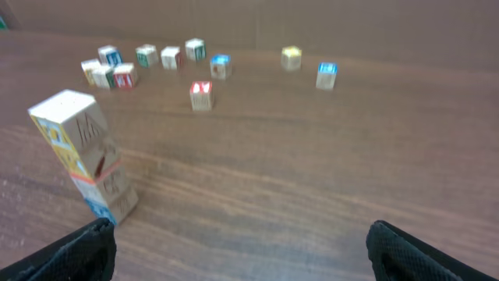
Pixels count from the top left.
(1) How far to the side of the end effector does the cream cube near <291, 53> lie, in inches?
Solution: Compared with the fingertips, the cream cube near <291, 53> sits off to the side by 3.1 inches to the right.
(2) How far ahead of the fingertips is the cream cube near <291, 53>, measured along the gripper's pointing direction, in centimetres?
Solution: To be level with the cream cube near <291, 53>, the gripper must still advance 41.7 centimetres.
